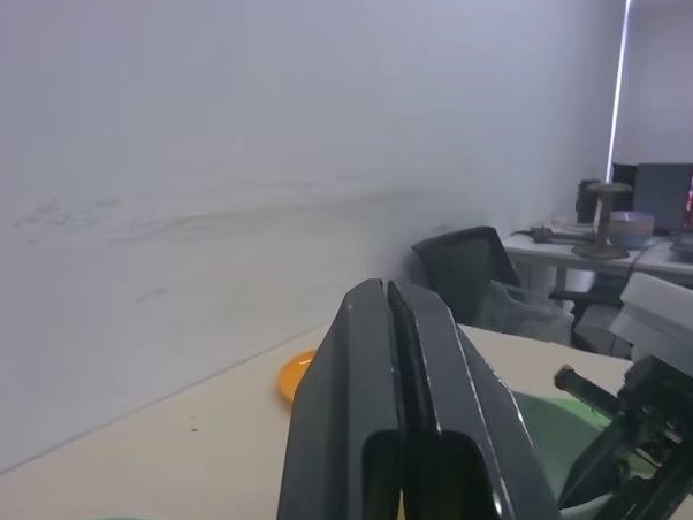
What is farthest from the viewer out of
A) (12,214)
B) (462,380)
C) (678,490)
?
(12,214)

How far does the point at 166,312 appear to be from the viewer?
627 millimetres

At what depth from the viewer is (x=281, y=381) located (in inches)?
25.26

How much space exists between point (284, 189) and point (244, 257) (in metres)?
0.135

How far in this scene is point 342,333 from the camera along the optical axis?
72mm

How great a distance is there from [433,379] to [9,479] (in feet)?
2.051

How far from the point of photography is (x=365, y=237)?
35.96 inches

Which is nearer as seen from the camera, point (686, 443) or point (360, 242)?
point (686, 443)

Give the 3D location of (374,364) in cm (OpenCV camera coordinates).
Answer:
(0.4, 1.5, 6.4)

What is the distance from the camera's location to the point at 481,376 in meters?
0.067

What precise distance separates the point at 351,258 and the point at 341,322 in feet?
2.675

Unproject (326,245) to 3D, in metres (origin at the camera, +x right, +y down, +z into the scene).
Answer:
(-0.037, -0.026, 0.831)

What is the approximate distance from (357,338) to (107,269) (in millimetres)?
580

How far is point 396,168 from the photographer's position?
3.129ft

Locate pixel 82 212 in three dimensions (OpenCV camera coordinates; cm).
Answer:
(-31.0, -5.6, 53.3)

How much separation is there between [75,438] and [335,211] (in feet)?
1.737

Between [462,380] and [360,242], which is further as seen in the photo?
[360,242]

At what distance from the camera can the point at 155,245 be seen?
23.79 inches

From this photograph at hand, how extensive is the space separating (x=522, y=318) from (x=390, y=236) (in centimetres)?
40.5

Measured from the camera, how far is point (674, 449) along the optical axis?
197mm

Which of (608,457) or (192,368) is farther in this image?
(192,368)

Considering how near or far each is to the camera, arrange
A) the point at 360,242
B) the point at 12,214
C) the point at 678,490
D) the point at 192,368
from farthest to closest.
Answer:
the point at 360,242, the point at 192,368, the point at 12,214, the point at 678,490

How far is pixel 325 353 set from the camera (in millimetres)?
72
